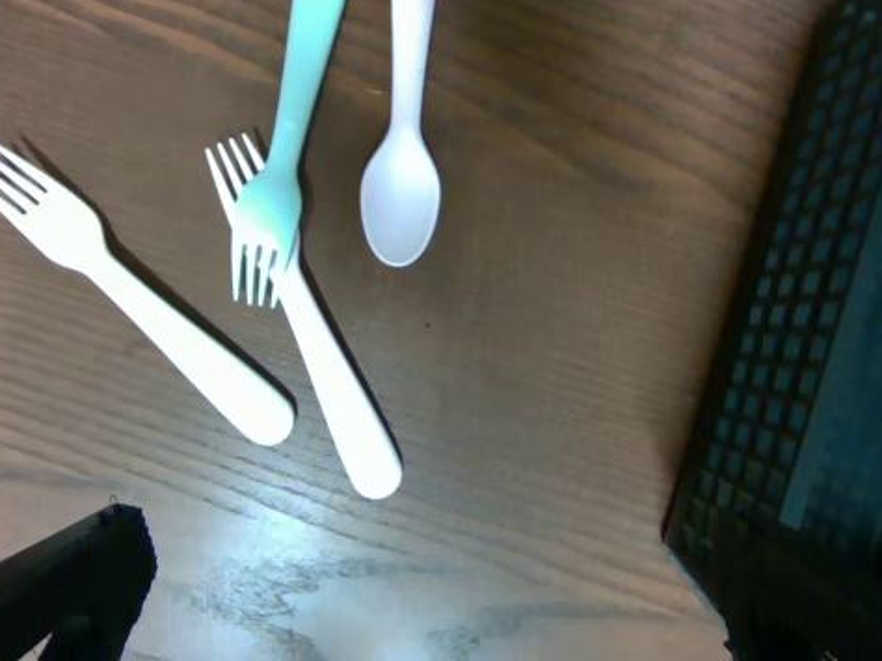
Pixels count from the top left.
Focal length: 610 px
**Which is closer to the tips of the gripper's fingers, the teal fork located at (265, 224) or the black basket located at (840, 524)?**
teal fork

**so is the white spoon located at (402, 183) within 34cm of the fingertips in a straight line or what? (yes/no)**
Yes

